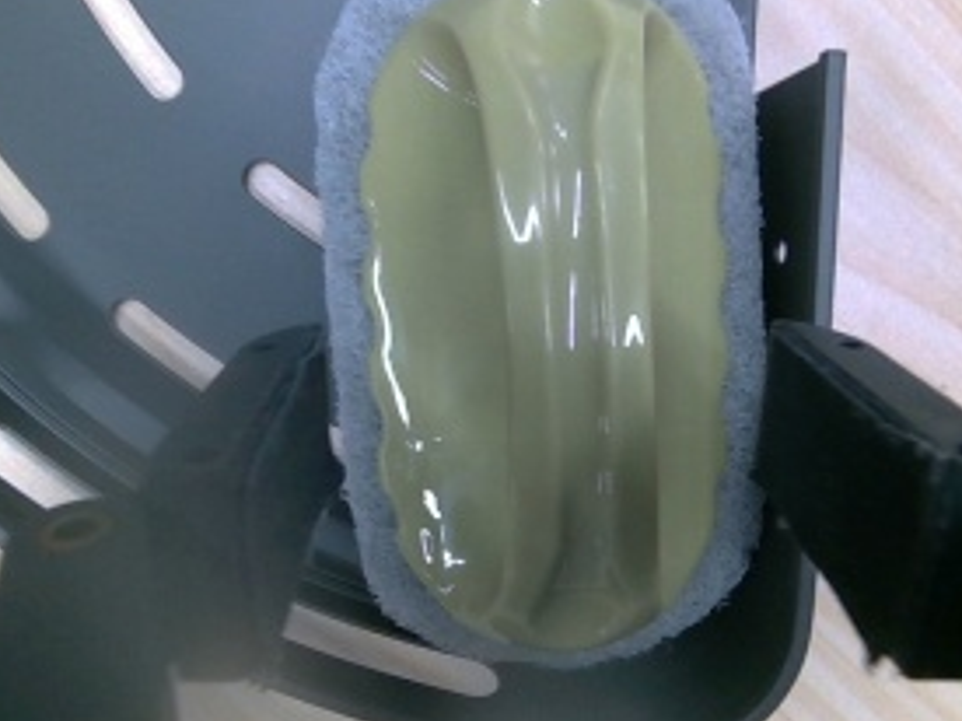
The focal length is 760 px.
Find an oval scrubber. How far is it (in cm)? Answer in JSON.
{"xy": [543, 264], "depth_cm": 9.1}
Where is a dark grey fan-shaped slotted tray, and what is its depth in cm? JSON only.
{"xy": [1, 19], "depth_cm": 15.1}
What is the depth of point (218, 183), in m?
0.156
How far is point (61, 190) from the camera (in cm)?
15.6
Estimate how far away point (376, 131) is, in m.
0.100
